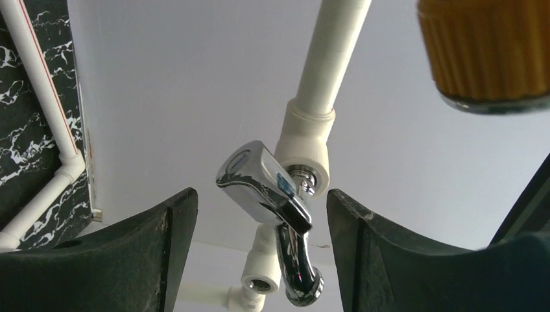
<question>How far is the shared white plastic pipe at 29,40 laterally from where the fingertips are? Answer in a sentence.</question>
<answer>Measured sideways from the fingers, the position of the shared white plastic pipe at 29,40 is 313 mm left.</answer>
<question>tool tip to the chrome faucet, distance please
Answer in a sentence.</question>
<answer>Measured at the fingertips, my distance to the chrome faucet is 26 mm.</answer>
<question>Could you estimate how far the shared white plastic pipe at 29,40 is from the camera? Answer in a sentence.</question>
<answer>From where the picture was taken, the shared white plastic pipe at 29,40 is about 367 mm away.</answer>
